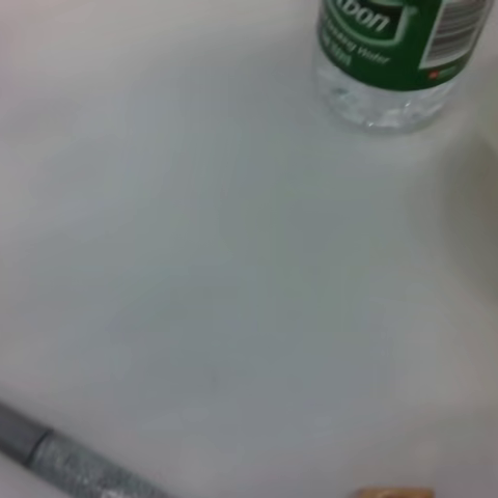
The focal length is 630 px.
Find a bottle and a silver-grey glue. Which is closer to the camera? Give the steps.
Bottle: at (402, 58), depth ≈ 21.5 cm
Silver-grey glue: at (59, 459), depth ≈ 19.1 cm
Compare the depths: 19.1 < 21.5
Answer: silver-grey glue
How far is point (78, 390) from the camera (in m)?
0.211
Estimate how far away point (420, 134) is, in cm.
25.7
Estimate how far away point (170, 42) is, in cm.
27.8
